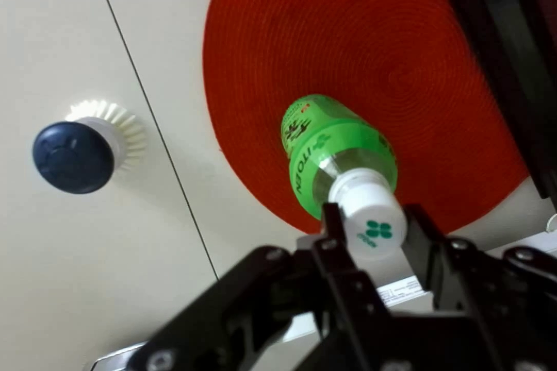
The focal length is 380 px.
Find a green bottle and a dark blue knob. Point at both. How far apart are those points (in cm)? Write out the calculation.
Green bottle: at (339, 152), depth ≈ 20.7 cm
Dark blue knob: at (74, 156), depth ≈ 28.4 cm
Gap in the image plane ≈ 19.2 cm
Depth gap = 28.4 − 20.7 = 7.7 cm
Total distance = √(gap in the image plane² + depth gap²) = √(19.2² + 7.7²) = 20.7 cm
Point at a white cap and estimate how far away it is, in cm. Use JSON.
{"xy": [360, 191], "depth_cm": 17.2}
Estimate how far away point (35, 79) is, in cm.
33.4
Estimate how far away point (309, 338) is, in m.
0.392
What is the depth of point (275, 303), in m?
0.117
